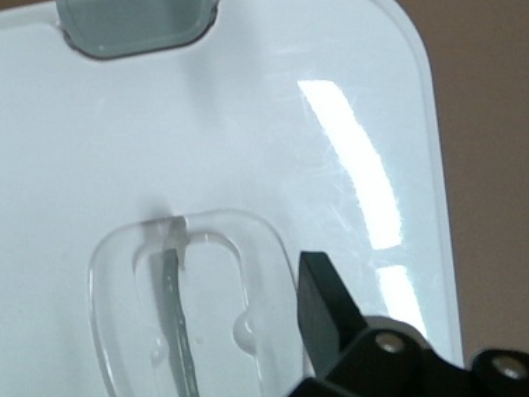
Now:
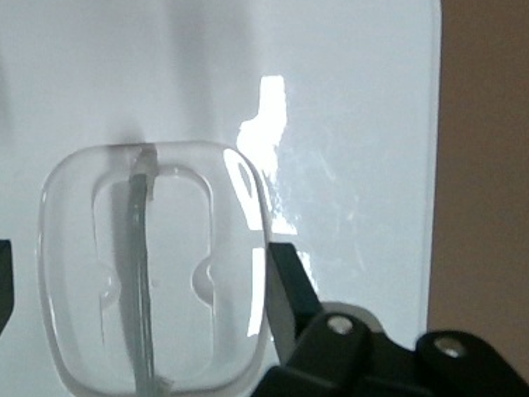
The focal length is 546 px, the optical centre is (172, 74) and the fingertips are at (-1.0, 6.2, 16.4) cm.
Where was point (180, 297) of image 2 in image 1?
[224, 350]
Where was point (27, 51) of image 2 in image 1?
[60, 148]
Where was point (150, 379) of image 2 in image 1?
out of view
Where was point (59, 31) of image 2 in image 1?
[85, 128]
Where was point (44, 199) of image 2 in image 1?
[91, 275]
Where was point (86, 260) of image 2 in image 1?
[134, 325]
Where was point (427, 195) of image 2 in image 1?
[441, 236]
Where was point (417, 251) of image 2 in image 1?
[440, 289]
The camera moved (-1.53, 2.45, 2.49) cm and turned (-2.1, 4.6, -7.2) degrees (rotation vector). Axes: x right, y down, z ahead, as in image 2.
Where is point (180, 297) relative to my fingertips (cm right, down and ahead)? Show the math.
In image 1: (224, 350)
Lens distortion: small
Corrected for the turn = (224, 350) rotated by (2.1, -4.6, 7.2) degrees = (147, 326)
Parallax in x = 147 - 180 = -33 px
Pixels from centre = 147 - 172 = -25 px
Depth = (focal length * move right - pixels from centre * move ahead) / parallax = (546 * (-1.53) - (-25) * 2.49) / (-33) = (-835.38 - (-62.25)) / (-33) = -773.13 / (-33) = 23.4 cm
Right of the camera = (x - centre x) * depth / focal length = (180 - 172) * 23.4 / 546 = 0.3 cm
Down from the camera = (y - centre y) * depth / focal length = (297 - 74) * 23.4 / 546 = 9.6 cm
From the fingertips = (right, down, depth) - fingertips = (0.3, 9.6, 23.4) - (-1.0, 6.2, 16.4) = (1.3, 3.4, 7.0) cm
Between the fingers? no
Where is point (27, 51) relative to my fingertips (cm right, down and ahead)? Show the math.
In image 1: (60, 148)
Lens distortion: small
Corrected for the turn = (60, 148) rotated by (2.1, -4.6, 7.2) degrees = (7, 111)
Parallax in y = 111 - 51 = 60 px
Pixels from centre = 111 - 74 = 37 px
Depth = (focal length * move down - pixels from centre * move ahead) / parallax = (546 * 2.45 - 37 * 2.49) / 60 = (1337.7 - 92.13) / 60 = 1245.57 / 60 = 20.8 cm
Right of the camera = (x - centre x) * depth / focal length = (27 - 172) * 20.8 / 546 = -5.5 cm
Down from the camera = (y - centre y) * depth / focal length = (51 - 74) * 20.8 / 546 = -0.9 cm
From the fingertips = (right, down, depth) - fingertips = (-5.5, -0.9, 20.8) - (-1.0, 6.2, 16.4) = (-4.5, -7.1, 4.4) cm
Between the fingers? no
